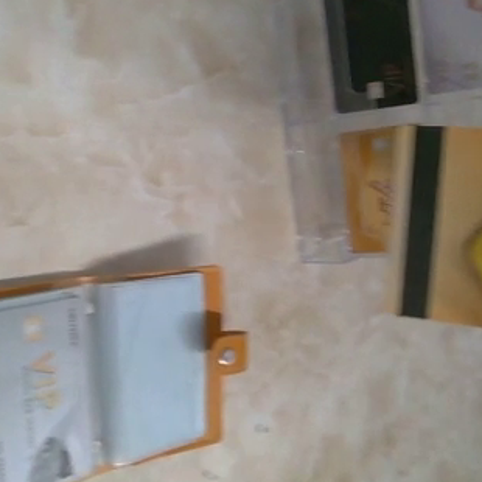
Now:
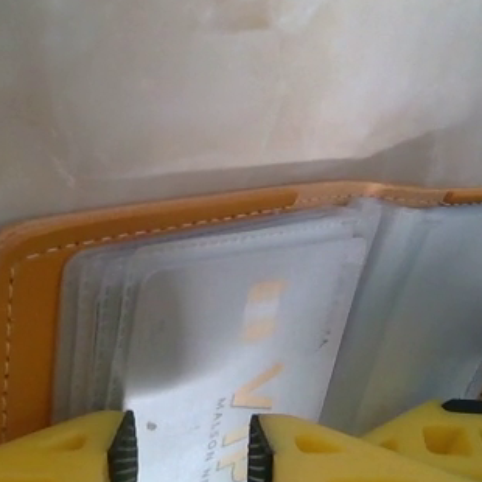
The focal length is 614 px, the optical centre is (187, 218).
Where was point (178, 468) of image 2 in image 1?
[14, 393]
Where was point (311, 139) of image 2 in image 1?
[58, 262]
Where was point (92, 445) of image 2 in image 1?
on the gripper
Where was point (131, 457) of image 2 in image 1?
on the gripper
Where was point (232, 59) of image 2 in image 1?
[14, 235]
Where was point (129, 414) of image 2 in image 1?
on the gripper
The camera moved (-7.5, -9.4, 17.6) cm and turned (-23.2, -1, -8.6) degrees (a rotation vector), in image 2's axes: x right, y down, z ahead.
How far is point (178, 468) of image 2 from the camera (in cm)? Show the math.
Match in image 1: (14, 393)
Lens distortion: small
Without the rotation = (14, 393) rotated by (23.2, 1, 8.6) degrees = (24, 114)
Shift in y = 114 - 468 = -354 px
Pixels from centre = 114 - 218 = -104 px
Depth = (focal length * move down - pixels from centre * move ahead) / shift = (614 * (-9.4) - (-104) * 17.6) / (-354) = (-5771.6 - (-1830.4)) / (-354) = -3941.2 / (-354) = 11.1 cm
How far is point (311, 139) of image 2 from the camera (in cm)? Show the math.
Match in image 1: (58, 262)
Lens distortion: small
Without the rotation = (58, 262) rotated by (23.2, 1, 8.6) degrees = (76, -14)
Shift in x = 76 - 311 = -235 px
Pixels from centre = 76 - 187 = -111 px
Depth = (focal length * move right - pixels from centre * move ahead) / shift = (614 * (-7.5) - (-111) * 17.6) / (-235) = (-4605 - (-1953.6)) / (-235) = -2651.4 / (-235) = 11.3 cm
